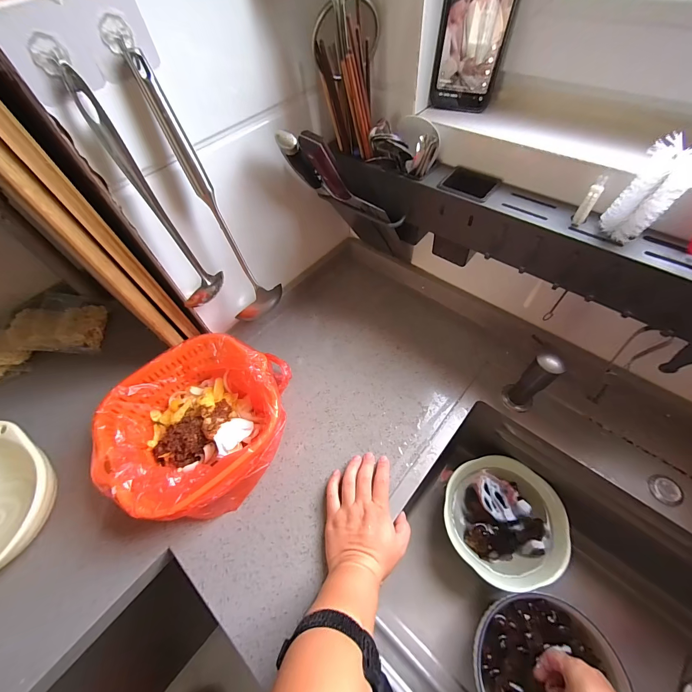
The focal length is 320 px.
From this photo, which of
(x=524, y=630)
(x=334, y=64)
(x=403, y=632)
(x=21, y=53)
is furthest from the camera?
(x=403, y=632)

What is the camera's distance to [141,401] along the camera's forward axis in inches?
19.61

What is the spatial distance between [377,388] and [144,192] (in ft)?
1.330

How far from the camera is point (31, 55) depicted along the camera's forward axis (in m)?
0.252

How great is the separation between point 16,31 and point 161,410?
440mm

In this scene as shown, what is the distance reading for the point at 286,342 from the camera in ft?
1.978

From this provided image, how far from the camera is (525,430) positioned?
487 millimetres

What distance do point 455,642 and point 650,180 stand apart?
2.232 feet

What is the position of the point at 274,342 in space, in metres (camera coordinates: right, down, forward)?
(-0.136, -0.007, 0.604)

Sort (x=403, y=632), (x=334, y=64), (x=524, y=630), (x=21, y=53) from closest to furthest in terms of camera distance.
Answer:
1. (x=21, y=53)
2. (x=334, y=64)
3. (x=524, y=630)
4. (x=403, y=632)

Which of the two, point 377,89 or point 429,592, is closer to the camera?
point 377,89

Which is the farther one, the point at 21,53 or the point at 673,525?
the point at 673,525

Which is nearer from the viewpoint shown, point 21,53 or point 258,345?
point 21,53

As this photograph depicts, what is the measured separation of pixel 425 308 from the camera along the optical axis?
0.609m

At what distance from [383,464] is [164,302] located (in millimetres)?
403

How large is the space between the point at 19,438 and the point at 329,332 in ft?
1.602

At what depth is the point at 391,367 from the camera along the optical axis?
1.799 feet

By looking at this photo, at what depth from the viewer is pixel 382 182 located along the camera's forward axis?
1.517 feet

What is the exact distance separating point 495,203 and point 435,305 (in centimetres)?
24.5

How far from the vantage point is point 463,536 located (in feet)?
1.733

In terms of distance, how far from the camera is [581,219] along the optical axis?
34.9cm

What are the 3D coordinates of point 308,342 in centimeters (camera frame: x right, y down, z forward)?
(-7.2, -0.7, 59.9)

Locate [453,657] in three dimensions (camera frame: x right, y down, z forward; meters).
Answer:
(0.171, 0.495, 0.502)
